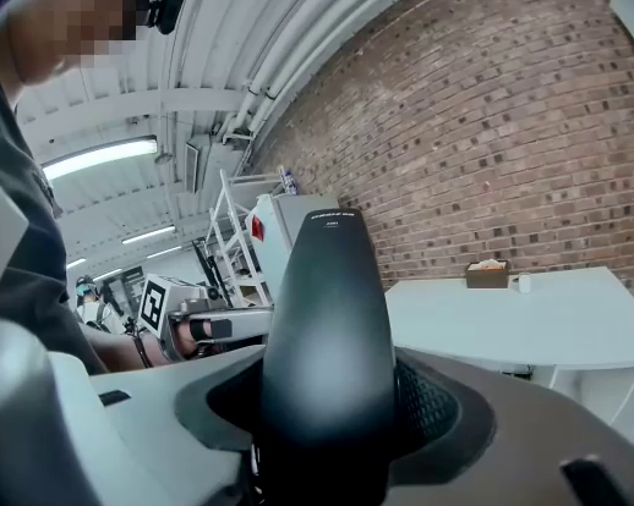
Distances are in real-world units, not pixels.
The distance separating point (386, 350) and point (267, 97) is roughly 199.6 centimeters.
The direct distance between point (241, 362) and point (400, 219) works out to 121.5 centimeters.
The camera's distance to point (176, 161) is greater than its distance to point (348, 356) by 221.1 centimeters.
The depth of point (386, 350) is 8.3 centimeters.
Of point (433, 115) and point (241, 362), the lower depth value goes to point (241, 362).
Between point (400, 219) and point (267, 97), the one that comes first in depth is point (400, 219).
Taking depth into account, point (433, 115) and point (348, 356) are 121.9 centimeters apart.
